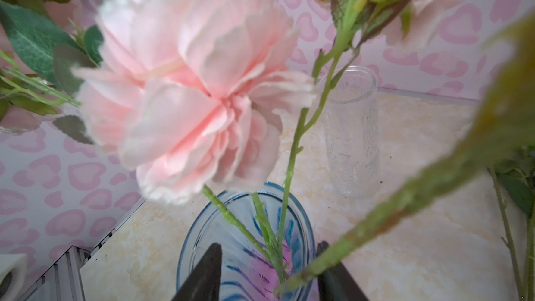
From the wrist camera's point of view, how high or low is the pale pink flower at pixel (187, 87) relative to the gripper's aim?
7.4 cm up
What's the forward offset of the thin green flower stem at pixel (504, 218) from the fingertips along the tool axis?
12.2 cm
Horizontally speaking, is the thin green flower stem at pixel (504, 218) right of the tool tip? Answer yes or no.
yes
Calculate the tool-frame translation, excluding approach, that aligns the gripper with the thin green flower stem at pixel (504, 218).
30.6 cm right, 11.3 cm down
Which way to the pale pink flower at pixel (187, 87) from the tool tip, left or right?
left
